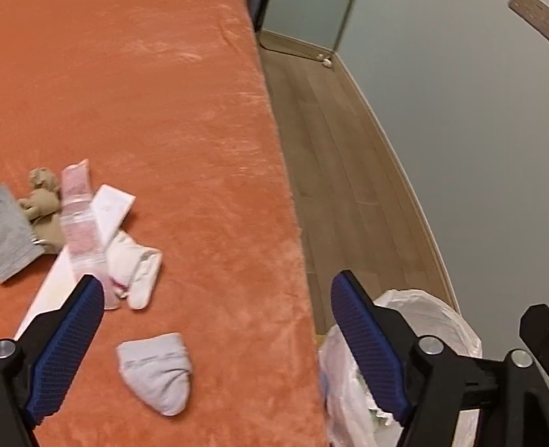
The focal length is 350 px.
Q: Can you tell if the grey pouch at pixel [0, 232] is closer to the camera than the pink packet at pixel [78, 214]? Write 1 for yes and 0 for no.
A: 1
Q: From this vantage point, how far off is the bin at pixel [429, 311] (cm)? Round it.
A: Roughly 46 centimeters from the viewpoint.
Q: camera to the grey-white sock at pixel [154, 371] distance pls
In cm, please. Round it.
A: I'd say 28 centimeters.
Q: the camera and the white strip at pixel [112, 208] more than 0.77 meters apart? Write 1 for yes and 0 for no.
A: 0
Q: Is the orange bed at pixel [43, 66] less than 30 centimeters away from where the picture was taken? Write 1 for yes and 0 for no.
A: 0
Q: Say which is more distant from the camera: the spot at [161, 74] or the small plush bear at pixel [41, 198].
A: The spot at [161, 74] sits farther back.
